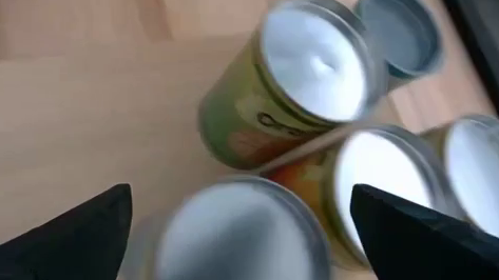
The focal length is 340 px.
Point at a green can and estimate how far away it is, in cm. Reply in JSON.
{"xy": [303, 83], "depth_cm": 15.0}
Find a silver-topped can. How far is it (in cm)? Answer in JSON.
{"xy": [493, 167], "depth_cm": 17.2}
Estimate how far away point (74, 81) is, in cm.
21.4
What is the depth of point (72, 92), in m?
0.21
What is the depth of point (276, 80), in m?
0.15
